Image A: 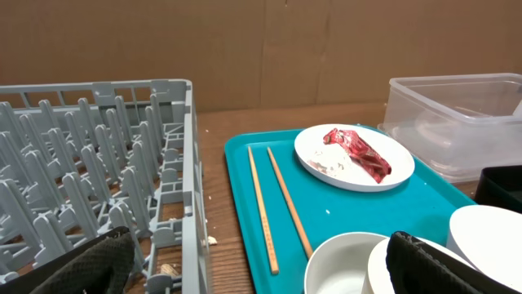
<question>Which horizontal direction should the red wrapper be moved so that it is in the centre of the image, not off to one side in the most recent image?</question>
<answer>left</answer>
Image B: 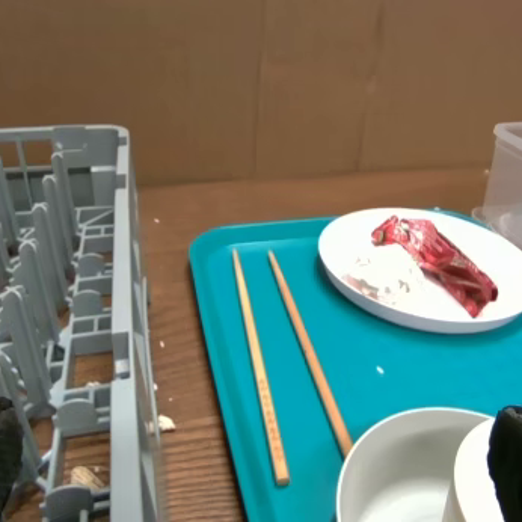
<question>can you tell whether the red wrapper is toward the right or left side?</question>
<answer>right</answer>
